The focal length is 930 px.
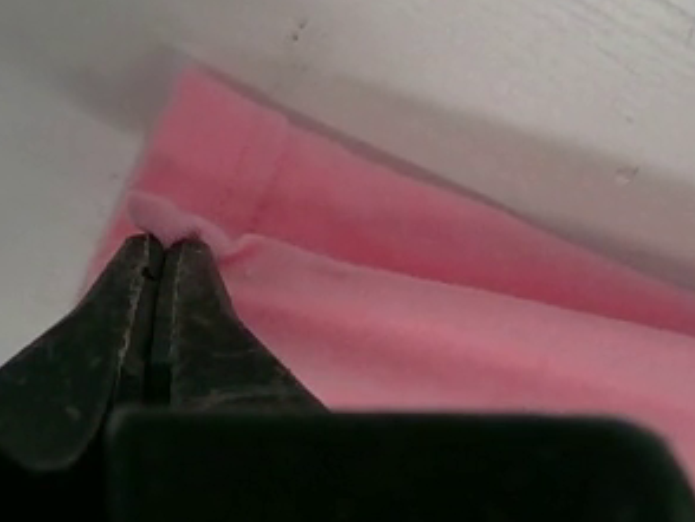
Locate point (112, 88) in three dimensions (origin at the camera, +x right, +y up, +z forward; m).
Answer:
(-0.047, 0.035, 0.181)

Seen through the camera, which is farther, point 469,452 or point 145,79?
point 145,79

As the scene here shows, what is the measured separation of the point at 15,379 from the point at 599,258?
147mm

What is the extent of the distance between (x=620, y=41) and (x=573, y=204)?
0.114 feet

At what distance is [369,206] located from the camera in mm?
195

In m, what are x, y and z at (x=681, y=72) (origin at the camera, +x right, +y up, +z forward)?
(0.065, 0.038, 0.190)

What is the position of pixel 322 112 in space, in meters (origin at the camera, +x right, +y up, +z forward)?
(-0.005, 0.030, 0.187)

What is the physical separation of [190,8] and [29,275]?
0.227 ft

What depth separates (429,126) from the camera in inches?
7.50

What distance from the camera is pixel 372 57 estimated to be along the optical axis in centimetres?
18.3

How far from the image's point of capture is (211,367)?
9.3 centimetres

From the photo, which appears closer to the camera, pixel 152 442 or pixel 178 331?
pixel 152 442

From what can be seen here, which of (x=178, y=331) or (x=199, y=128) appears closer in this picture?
(x=178, y=331)

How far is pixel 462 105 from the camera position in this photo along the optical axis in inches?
7.45

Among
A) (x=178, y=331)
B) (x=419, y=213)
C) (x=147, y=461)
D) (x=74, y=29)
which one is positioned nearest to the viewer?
(x=147, y=461)

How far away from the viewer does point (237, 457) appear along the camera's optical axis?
3.5 centimetres

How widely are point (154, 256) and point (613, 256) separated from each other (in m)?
0.11

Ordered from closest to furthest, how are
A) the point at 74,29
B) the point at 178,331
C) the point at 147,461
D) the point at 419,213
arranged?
the point at 147,461, the point at 178,331, the point at 74,29, the point at 419,213

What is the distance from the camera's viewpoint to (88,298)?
0.11 m

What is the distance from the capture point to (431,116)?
0.622ft

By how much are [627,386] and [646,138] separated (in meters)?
0.06

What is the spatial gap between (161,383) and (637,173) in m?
0.14

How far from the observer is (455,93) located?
18.8 cm
